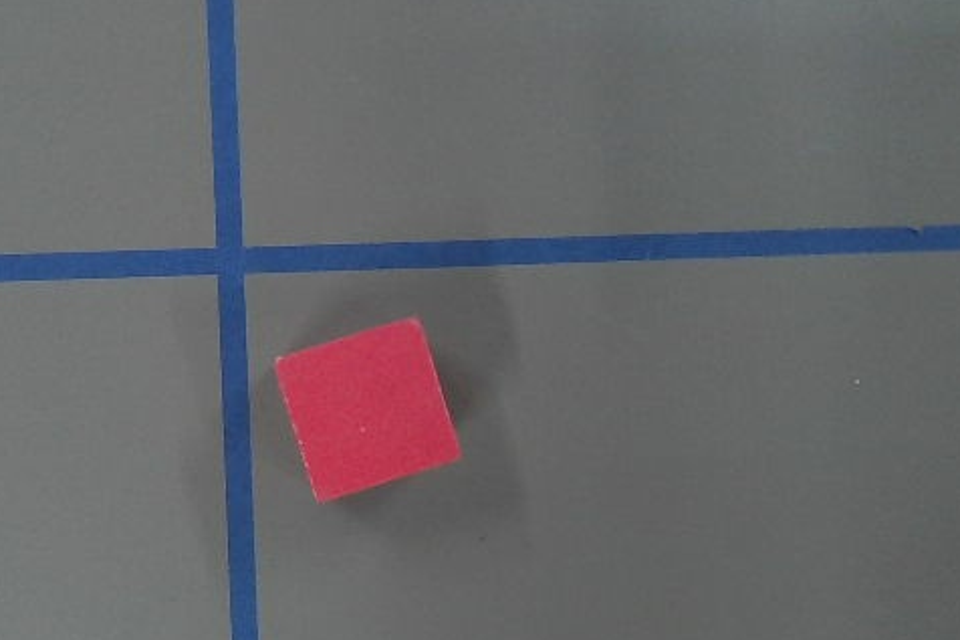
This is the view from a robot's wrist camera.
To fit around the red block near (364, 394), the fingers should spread 4.9 cm.
